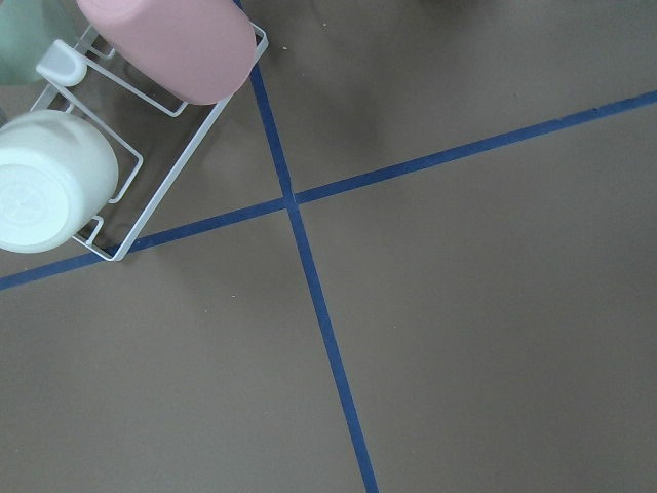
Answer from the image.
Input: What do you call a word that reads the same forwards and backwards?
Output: A palindrome
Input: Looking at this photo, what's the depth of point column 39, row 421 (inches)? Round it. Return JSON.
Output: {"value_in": 15}
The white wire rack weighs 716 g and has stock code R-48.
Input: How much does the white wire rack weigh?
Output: The white wire rack weighs 716 g.
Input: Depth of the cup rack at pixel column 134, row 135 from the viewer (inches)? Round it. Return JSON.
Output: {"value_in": 15}
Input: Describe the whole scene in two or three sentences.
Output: A white wire rack holding upside-down cups sits in the upper left corner, with a pink, a white and a pale green cup in view. The rest of the view is a plain grey-brown surface crossed by dark blue lines. The lines meet near the middle of the upper half.
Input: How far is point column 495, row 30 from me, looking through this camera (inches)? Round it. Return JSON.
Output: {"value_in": 15}
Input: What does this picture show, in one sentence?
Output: It shows a white wire rack with pastel and white cups at the corner of a grey-brown surface marked with crossing blue lines.
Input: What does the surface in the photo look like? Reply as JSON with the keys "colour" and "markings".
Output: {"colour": "grey-brown", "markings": "crossing dark blue lines"}
